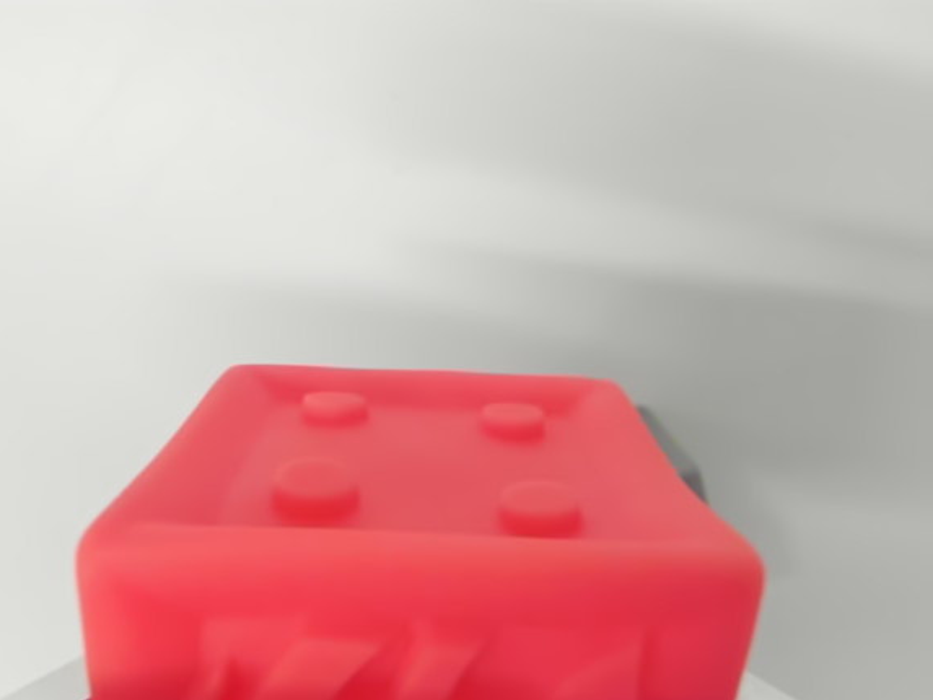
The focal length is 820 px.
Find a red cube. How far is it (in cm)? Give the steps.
Position in the image: (370, 577)
Opposite edges: (80, 573), (761, 573)
Size in pixels = 761 - 80 = 681 px
True size ≈ 5.6 cm
Distance from the camera = focal length × true size / size in pixels = 820 × 5.6 / 681 = 6.7 cm
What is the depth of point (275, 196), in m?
0.245
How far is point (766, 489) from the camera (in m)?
0.271
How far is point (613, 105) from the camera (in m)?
0.238
